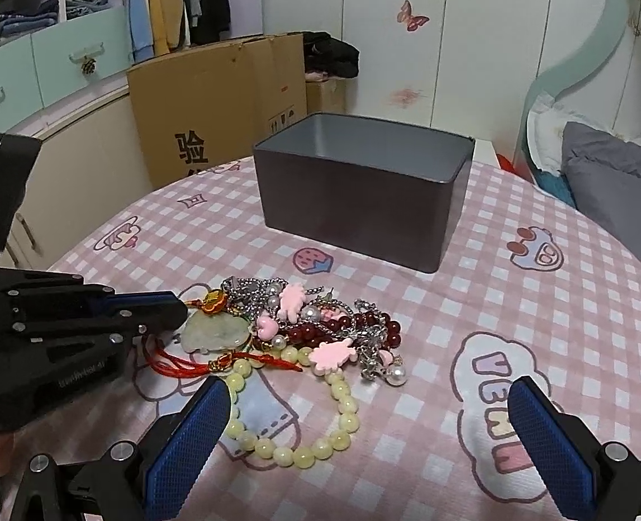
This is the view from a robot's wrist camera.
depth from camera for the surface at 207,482 12.6 centimeters.
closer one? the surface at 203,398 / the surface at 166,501 The surface at 166,501.
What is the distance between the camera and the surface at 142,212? 31.1 centimeters.
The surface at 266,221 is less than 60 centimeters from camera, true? Yes.
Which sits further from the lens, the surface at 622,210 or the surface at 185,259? The surface at 622,210.
